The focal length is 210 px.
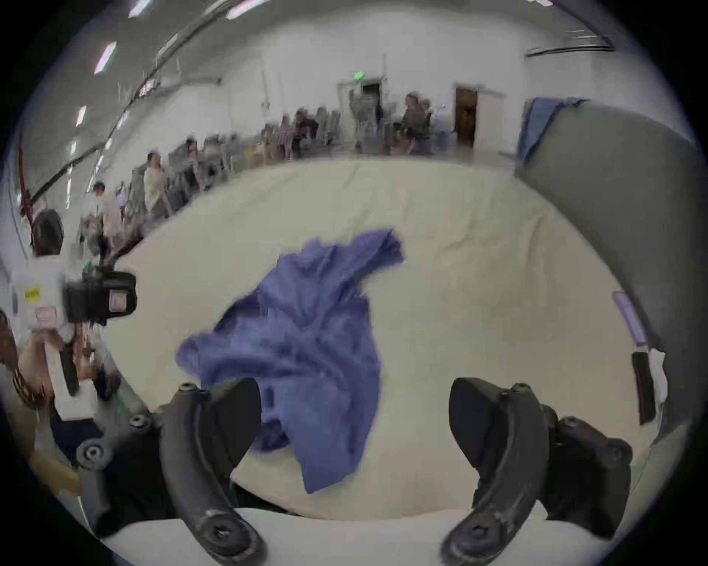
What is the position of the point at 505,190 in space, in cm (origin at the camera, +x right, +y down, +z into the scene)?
(72.5, -44.6, 77.0)

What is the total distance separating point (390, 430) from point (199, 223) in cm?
106.3

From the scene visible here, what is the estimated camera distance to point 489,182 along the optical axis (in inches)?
34.06

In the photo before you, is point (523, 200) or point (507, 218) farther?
point (523, 200)

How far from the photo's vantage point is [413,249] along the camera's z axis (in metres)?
0.446

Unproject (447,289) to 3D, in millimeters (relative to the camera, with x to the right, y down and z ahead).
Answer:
(167, 11, 348)

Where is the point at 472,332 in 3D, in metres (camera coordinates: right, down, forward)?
(0.177, 0.075, 0.277)

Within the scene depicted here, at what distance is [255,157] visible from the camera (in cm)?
417.1

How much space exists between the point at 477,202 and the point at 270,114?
8.272 meters

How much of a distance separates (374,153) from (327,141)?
5.326ft

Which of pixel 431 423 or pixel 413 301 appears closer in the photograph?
pixel 431 423

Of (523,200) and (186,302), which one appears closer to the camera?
(186,302)

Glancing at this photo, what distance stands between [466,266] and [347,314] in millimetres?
263

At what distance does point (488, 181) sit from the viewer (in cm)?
87.8

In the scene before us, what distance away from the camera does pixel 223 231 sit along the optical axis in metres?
0.653

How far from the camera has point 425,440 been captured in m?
0.185

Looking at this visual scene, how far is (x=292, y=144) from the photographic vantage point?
160.69 inches

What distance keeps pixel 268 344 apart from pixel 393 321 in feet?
0.613

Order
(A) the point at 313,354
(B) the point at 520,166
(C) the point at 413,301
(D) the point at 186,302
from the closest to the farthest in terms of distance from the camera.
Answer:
(A) the point at 313,354, (C) the point at 413,301, (D) the point at 186,302, (B) the point at 520,166

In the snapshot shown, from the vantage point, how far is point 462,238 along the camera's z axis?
1.531ft

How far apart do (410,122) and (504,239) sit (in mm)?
3902

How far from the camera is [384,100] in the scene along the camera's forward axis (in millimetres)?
4709

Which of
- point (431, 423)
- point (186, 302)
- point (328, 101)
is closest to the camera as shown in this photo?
point (431, 423)
